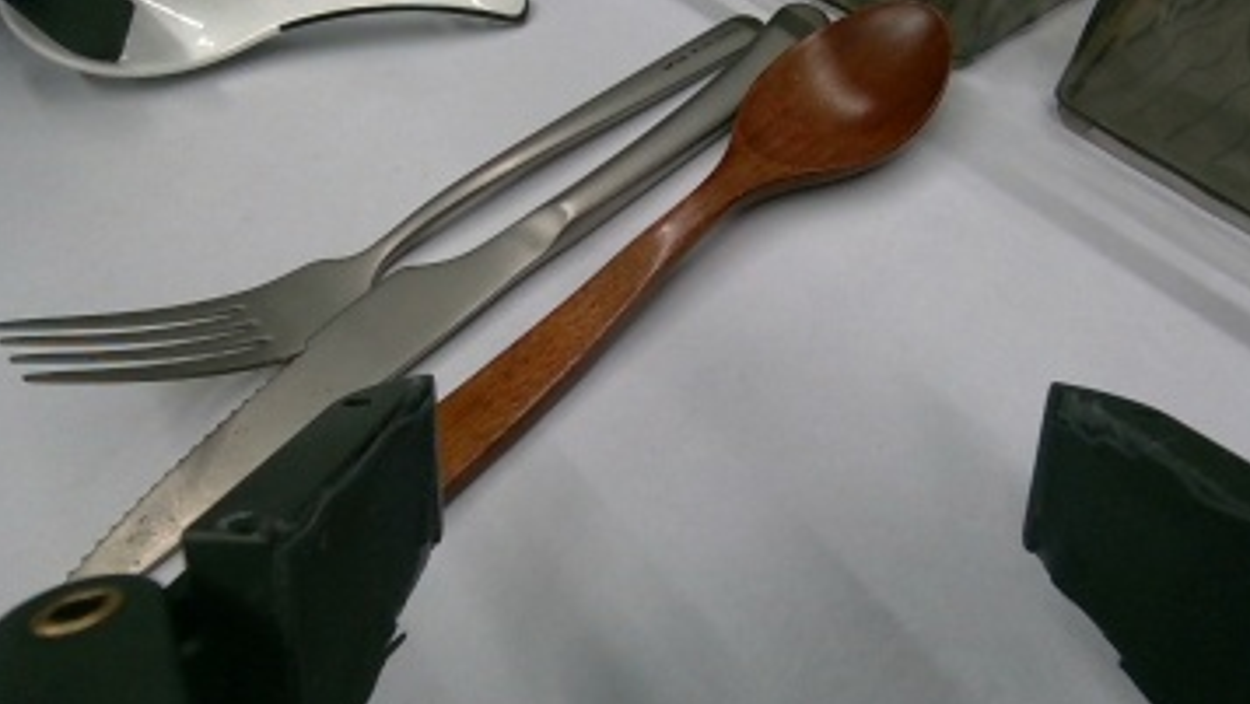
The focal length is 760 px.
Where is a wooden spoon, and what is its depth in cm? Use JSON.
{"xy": [845, 96], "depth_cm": 17.7}
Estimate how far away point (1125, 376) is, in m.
0.146
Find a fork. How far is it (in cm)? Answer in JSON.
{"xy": [232, 334], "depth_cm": 15.3}
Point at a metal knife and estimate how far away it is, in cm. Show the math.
Location: (428, 299)
Opposite edges: (70, 574), (813, 7)
Apparent size = sqrt((813 - 70)^2 + (574 - 7)^2) = 935 px
Real size ≈ 21.3 cm
Depth = focal length * real size / apparent size = 760 * 21.3 / 935 = 17.3 cm
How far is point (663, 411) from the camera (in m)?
0.144
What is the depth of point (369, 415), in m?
0.079
